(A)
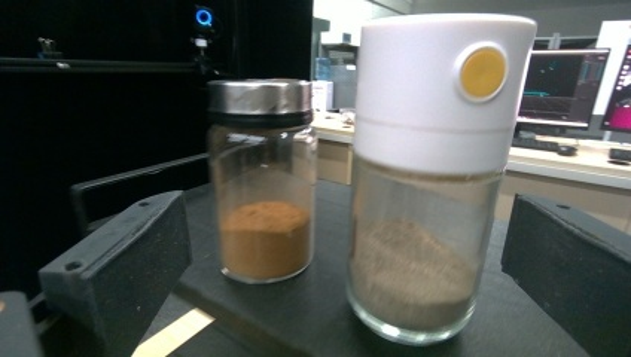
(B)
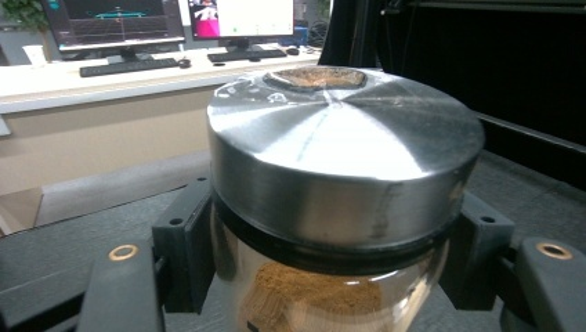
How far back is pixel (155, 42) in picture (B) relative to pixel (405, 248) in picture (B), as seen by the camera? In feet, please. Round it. About 5 feet
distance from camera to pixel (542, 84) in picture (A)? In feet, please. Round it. About 5 feet
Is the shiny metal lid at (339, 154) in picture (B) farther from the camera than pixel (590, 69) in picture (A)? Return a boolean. False
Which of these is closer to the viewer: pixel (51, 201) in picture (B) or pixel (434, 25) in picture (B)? Pixel (434, 25) in picture (B)
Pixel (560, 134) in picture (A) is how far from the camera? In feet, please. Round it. About 5 feet
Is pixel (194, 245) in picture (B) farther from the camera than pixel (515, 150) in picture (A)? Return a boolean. False
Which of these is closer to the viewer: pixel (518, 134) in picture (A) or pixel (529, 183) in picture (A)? Pixel (529, 183) in picture (A)
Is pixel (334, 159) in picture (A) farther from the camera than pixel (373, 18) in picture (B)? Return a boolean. True
